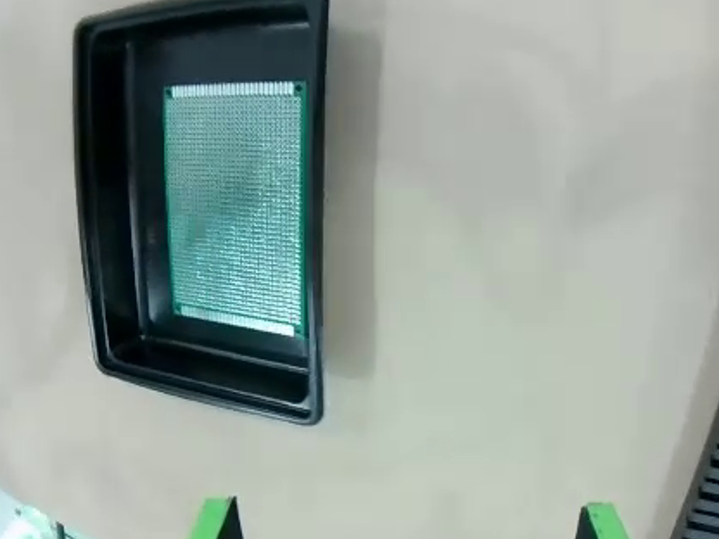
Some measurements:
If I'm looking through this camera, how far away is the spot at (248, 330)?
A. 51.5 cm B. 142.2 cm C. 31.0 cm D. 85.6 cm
C
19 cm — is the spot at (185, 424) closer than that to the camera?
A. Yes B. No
B
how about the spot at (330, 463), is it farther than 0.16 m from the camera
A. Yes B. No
A
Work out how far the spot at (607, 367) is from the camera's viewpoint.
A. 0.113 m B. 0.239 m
B
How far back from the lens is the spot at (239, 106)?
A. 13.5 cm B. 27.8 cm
B
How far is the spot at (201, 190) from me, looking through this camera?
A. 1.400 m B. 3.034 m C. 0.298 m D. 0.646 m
C
